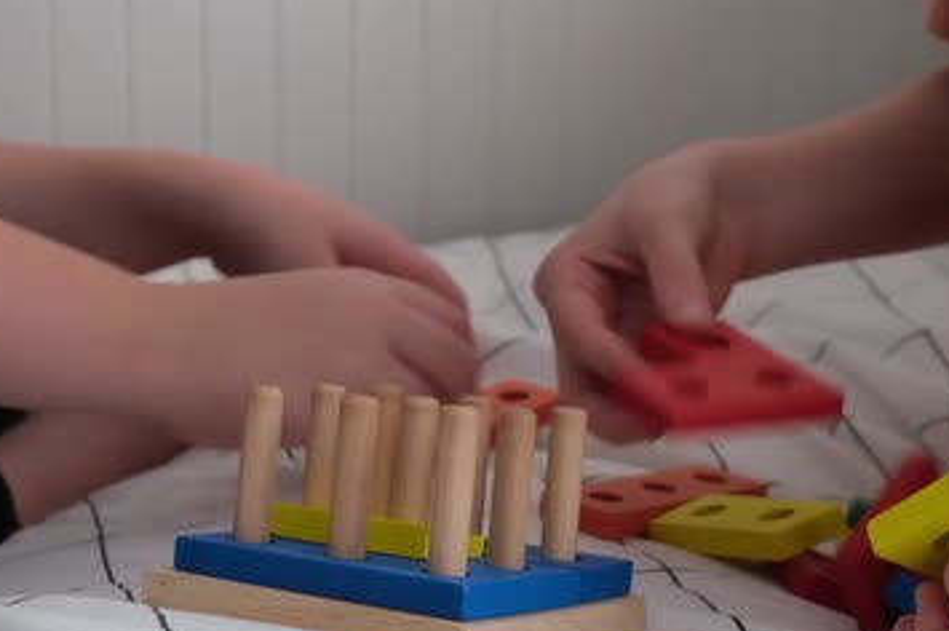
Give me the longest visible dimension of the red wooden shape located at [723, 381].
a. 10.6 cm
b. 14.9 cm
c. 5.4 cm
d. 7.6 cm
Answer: d
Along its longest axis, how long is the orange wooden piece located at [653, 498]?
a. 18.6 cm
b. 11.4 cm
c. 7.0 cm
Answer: c
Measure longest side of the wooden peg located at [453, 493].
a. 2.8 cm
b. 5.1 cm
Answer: b
